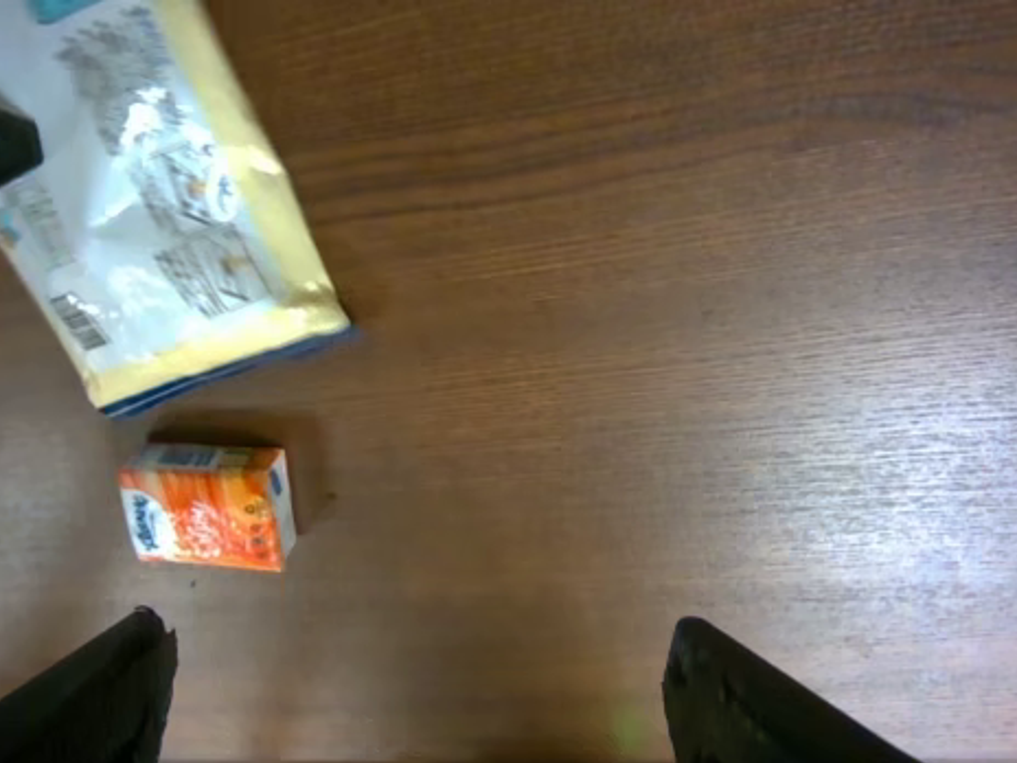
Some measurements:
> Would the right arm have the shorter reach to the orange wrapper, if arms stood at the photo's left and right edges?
No.
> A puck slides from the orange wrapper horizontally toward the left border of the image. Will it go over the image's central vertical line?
No.
